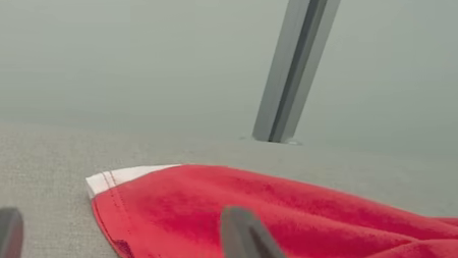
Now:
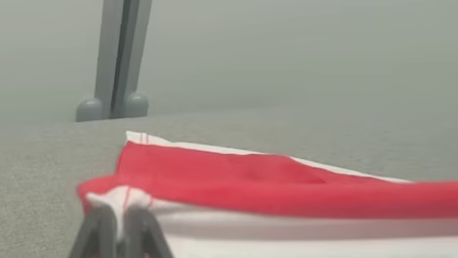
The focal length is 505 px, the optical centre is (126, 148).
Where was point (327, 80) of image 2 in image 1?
out of view
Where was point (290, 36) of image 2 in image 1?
out of view
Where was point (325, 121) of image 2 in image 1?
out of view
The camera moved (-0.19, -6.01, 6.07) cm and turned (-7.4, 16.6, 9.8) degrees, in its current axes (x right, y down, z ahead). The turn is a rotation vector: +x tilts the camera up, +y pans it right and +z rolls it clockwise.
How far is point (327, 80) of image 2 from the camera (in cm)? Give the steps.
Match in image 1: out of view, so can't triangulate
Depth ≈ 86.4 cm
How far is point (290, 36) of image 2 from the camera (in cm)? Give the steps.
Match in image 1: out of view, so can't triangulate
Depth ≈ 78.3 cm
